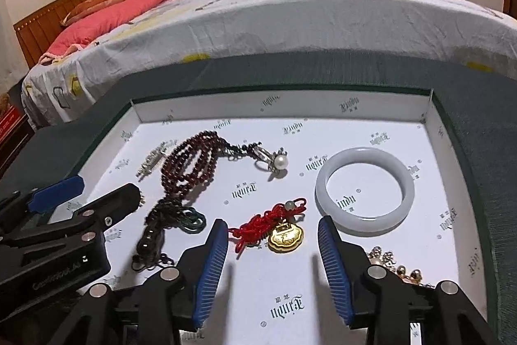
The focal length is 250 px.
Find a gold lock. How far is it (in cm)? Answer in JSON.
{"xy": [287, 237], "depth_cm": 14.6}
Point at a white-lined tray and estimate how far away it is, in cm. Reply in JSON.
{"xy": [291, 319], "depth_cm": 11.6}
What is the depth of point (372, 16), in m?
0.35
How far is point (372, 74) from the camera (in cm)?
31.0
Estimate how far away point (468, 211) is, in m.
0.12
